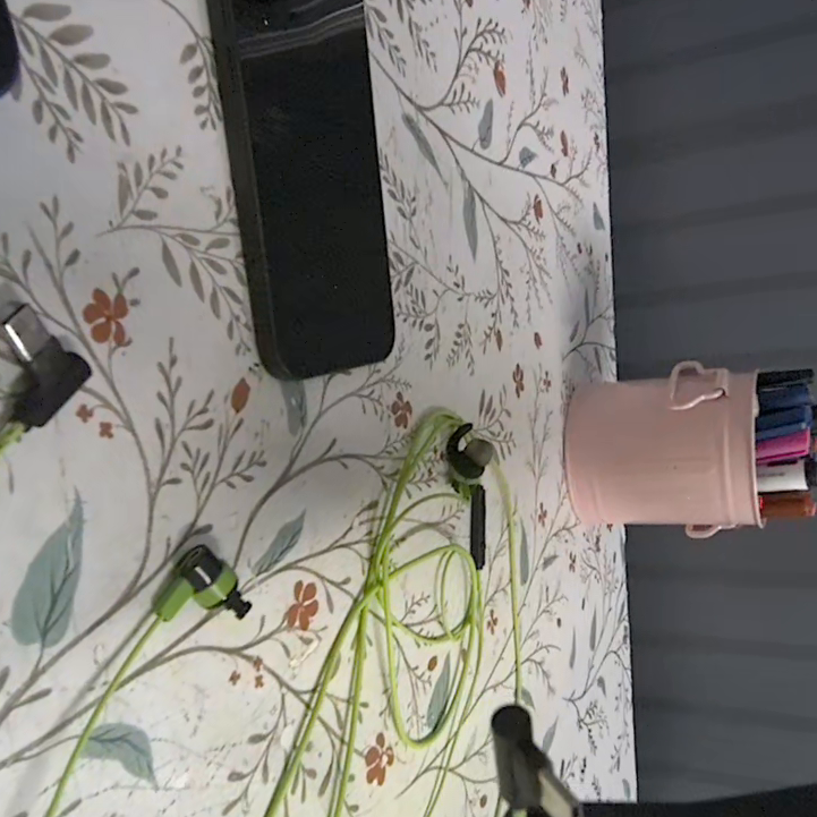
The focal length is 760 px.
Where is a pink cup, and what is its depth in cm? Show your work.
Location: (655, 440)
Edges: (657, 380), (664, 522)
Apparent size = √((664 - 657)² + (522 - 380)²) = 142 px
Actual size ≈ 8.4 cm
Distance from the camera = focal length × actual size / apparent size = 760 × 8.4 / 142 = 45.0 cm
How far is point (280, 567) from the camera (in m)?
0.24
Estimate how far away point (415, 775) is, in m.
0.31
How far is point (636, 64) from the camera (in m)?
0.65
